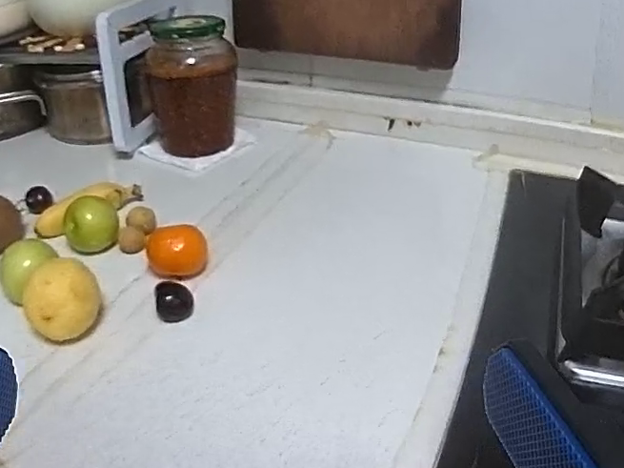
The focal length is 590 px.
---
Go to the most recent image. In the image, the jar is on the left.
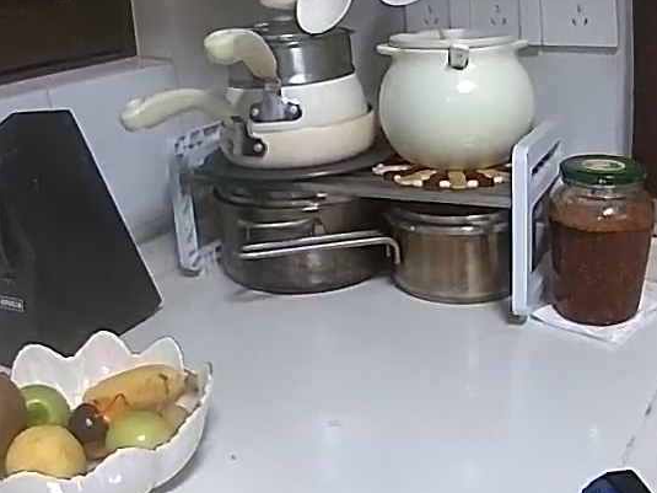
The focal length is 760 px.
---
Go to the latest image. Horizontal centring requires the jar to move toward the left.
